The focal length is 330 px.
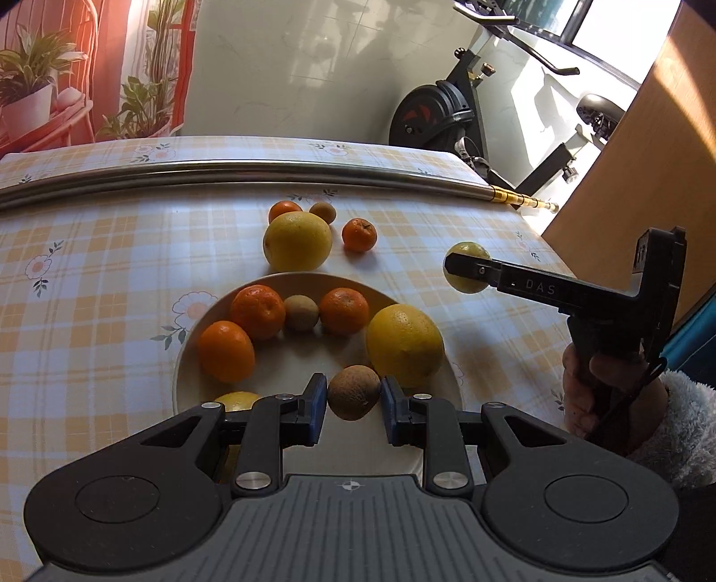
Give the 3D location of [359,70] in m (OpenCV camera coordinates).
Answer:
(0.034, -1.063, 1.268)

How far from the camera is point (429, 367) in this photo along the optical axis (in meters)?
0.220

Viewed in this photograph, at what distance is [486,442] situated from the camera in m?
0.083

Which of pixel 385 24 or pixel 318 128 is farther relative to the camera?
pixel 318 128

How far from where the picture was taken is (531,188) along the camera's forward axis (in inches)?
34.50

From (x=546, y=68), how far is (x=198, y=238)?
1423mm

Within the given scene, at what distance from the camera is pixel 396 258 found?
1.171 feet

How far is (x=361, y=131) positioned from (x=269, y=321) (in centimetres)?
158.9

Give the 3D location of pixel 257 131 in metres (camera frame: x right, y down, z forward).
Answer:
(-0.423, -0.772, 1.325)

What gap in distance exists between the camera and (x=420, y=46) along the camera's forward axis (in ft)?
4.039

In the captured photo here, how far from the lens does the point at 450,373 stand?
0.241m

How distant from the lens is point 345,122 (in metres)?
1.463

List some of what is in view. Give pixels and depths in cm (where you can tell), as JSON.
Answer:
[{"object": "exercise bike", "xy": [439, 117], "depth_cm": 114.6}, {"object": "wooden panel", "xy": [648, 156]}, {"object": "small kiwi", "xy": [322, 211]}, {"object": "fleecy sleeve", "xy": [671, 425]}, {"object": "large yellow citrus", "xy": [405, 344], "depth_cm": 21.6}, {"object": "pale plate", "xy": [304, 358], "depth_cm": 24.1}]

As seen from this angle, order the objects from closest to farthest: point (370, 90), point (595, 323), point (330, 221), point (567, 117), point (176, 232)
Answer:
1. point (595, 323)
2. point (176, 232)
3. point (330, 221)
4. point (567, 117)
5. point (370, 90)

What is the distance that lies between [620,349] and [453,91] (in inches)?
49.26

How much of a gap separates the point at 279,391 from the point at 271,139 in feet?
1.367

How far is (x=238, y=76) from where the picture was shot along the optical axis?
107.8 cm

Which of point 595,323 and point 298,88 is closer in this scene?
point 595,323
